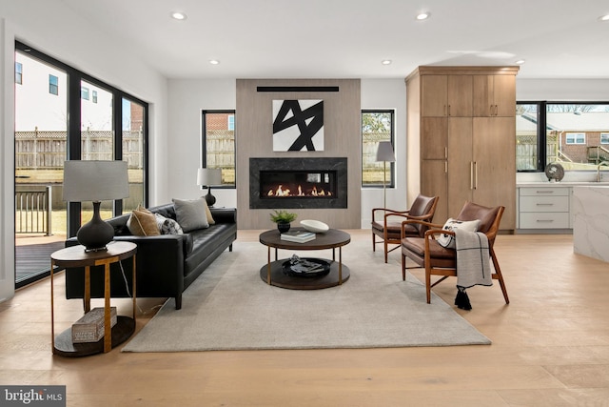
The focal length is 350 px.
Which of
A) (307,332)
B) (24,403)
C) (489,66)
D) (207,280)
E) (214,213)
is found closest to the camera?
(24,403)

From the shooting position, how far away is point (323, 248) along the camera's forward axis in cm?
313

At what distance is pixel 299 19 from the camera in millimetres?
4070

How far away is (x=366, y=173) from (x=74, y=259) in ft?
18.2

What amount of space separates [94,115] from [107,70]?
0.61 m

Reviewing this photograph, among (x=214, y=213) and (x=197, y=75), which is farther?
(x=197, y=75)

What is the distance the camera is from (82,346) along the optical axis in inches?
80.3

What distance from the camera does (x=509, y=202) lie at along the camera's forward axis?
6008 millimetres

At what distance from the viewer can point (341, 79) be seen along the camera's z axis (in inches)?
257

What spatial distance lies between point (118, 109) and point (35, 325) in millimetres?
3499

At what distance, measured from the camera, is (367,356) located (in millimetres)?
2018

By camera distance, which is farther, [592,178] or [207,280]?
[592,178]

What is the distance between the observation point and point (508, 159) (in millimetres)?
5984

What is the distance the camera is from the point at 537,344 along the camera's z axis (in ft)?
6.99

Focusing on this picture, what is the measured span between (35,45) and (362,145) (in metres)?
5.01

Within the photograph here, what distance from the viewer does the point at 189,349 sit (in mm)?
2076

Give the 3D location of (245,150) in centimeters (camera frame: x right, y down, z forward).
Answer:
(-111, -100, 655)

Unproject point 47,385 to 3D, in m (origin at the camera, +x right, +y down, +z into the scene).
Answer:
(-1.27, 0.90, 1.73)

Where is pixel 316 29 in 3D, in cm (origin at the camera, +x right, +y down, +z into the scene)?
(15, -216, 434)

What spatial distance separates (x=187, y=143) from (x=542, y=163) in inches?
265

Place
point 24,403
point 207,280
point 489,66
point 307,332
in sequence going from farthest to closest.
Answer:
point 489,66
point 207,280
point 307,332
point 24,403

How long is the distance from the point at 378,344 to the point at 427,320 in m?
0.55

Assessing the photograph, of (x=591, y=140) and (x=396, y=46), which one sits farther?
(x=591, y=140)
